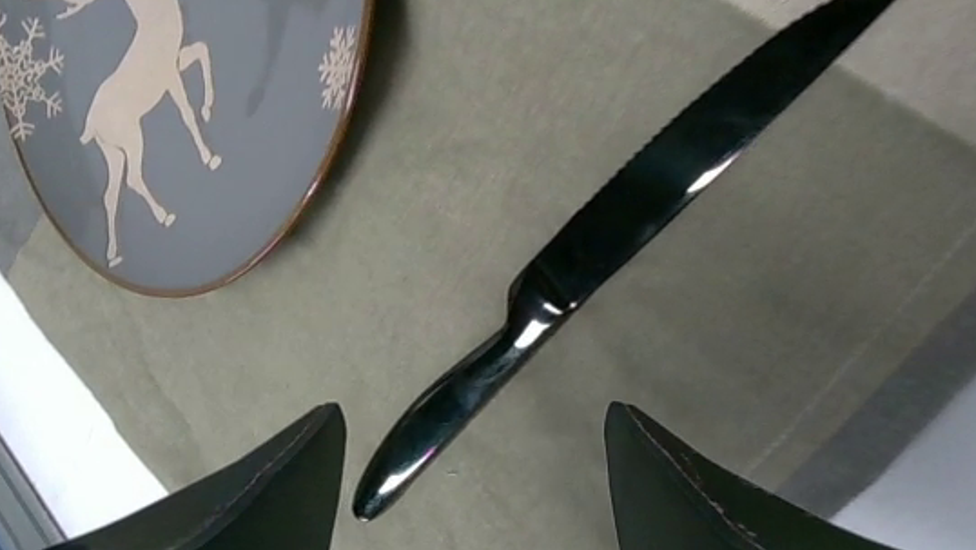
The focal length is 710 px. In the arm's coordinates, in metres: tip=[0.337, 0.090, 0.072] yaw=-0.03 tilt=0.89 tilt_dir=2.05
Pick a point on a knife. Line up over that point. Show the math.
Knife: pixel (701, 142)
Spot straight below the gripper: (583, 378)
Gap right in the image ≈ 0.031 m
Gap up in the image ≈ 0.062 m
Image right, in the arm's axes = (cos(yaw), sin(yaw)) = (cos(-0.03), sin(-0.03)) = (1.000, -0.030)
Image up, in the arm's axes = (-sin(yaw), cos(yaw)) = (0.030, 1.000)
Move = gap right × image right + gap up × image up = 0.031 × (1.000, -0.030) + 0.062 × (0.030, 1.000) = (0.033, 0.061) m
Goal = tip + move = (0.337, 0.090) + (0.033, 0.061) = (0.370, 0.151) m
Distance to move = √(0.033² + 0.061²) = 0.069 m
Already lined up (within 0.02 m)? 0.069 ≥ 0.02, so no
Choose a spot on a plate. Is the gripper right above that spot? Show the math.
Plate: pixel (180, 37)
Spot straight below the gripper: (583, 378)
Gap right in the image ≈ -0.168 m
Gap up in the image ≈ 0.116 m
Image right, in the arm's axes = (cos(yaw), sin(yaw)) = (cos(-0.03), sin(-0.03)) = (1.000, -0.030)
Image up, in the arm's axes = (-sin(yaw), cos(yaw)) = (0.030, 1.000)
Move = gap right × image right + gap up × image up = -0.168 × (1.000, -0.030) + 0.116 × (0.030, 1.000) = (-0.165, 0.121) m
Goal = tip + move = (0.337, 0.090) + (-0.165, 0.121) = (0.172, 0.211) m
Distance to move = √((-0.165)² + 0.121²) = 0.205 m
Lined up (within 0.02 m)? 0.205 ≥ 0.02, so no
